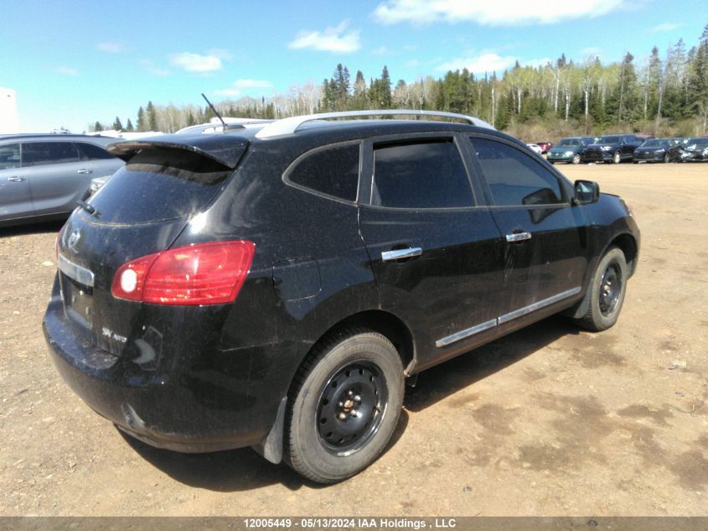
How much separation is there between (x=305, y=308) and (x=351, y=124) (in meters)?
1.24

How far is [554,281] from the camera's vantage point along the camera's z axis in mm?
4148

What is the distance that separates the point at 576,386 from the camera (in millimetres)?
3957

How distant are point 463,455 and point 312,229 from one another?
1581mm

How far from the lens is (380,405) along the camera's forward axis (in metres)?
3.05

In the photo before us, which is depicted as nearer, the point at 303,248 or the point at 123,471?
the point at 303,248

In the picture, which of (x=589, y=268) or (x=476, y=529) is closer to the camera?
(x=476, y=529)

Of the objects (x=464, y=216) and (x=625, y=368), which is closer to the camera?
(x=464, y=216)

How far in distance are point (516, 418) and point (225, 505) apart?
187 centimetres

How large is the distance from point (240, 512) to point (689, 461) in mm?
2435

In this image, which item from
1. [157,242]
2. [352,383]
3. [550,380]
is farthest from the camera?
[550,380]

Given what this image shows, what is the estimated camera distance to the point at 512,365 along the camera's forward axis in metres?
4.35

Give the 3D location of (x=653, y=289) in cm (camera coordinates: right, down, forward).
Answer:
(340, 28, 621)

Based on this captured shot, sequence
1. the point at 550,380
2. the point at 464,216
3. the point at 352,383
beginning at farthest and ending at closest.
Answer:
the point at 550,380, the point at 464,216, the point at 352,383

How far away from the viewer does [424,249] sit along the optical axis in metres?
3.07

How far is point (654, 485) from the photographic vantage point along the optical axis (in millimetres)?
2840

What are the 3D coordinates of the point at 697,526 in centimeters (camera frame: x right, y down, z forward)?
(159, 120, 254)

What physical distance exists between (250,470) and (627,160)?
1454 inches

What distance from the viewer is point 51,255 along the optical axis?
7.85 meters

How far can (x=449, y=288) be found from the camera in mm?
3230

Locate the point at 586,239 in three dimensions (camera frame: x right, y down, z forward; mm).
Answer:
(1889, -211, 4449)

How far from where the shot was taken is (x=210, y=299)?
2.31m

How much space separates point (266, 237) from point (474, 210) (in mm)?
1576
